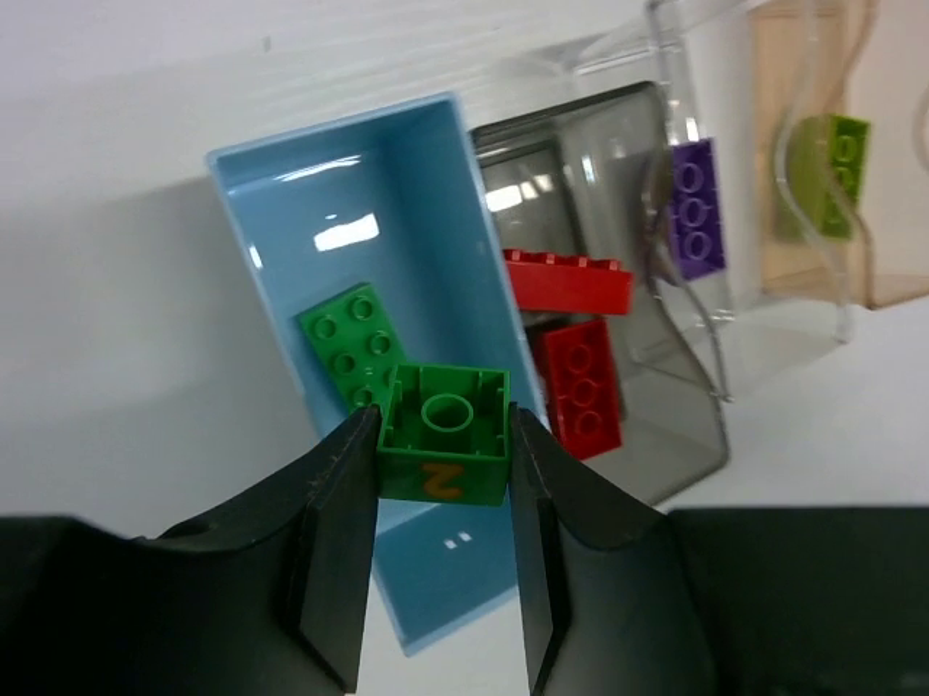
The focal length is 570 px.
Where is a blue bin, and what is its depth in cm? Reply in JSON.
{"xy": [369, 196], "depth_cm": 23.1}
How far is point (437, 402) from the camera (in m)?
0.15
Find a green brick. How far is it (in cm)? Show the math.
Pixel: (443, 442)
Endpoints: (441, 502), (449, 367)
Size in pixels = sqrt((449 - 441)^2 + (502 - 367)^2) = 135 px
Actual size ≈ 3.5 cm
Distance from the camera = focal length * actual size / size in pixels = 570 * 3.5 / 135 = 14.8 cm
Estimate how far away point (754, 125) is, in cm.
30.3
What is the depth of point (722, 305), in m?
0.31
